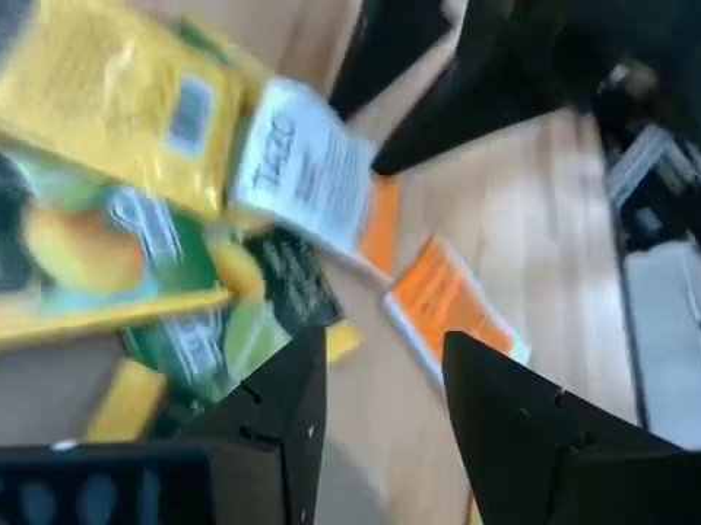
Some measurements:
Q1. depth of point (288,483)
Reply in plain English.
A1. Close to 6.6 cm.

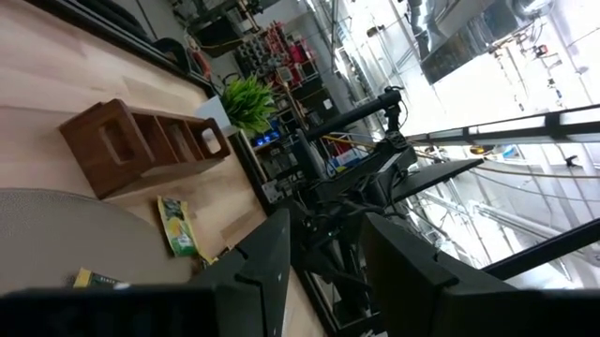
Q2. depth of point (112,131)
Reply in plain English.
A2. Close to 29.2 cm.

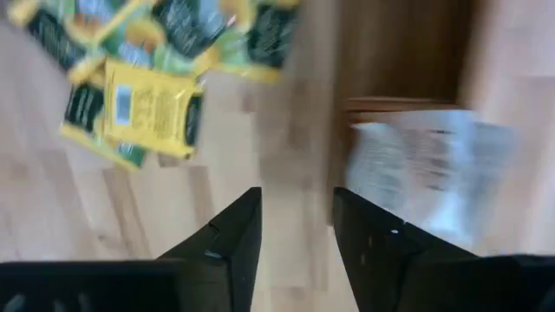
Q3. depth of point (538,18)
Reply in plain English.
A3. Close to 18.2 cm.

